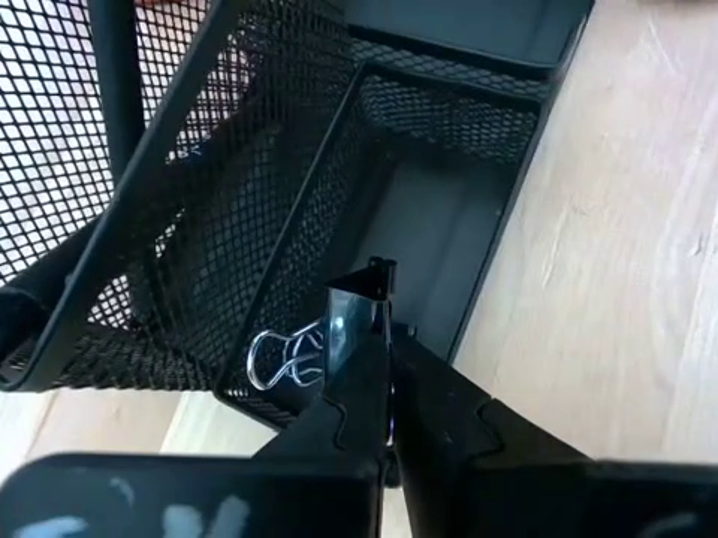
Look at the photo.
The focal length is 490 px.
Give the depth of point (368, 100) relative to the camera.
Around 16.1 cm.
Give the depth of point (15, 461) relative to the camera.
Around 16.0 cm.
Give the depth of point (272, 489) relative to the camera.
Around 3.5 cm.
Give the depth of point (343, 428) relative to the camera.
Around 6.4 cm.
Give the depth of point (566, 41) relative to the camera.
Around 16.7 cm.
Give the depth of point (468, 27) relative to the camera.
Around 17.7 cm.
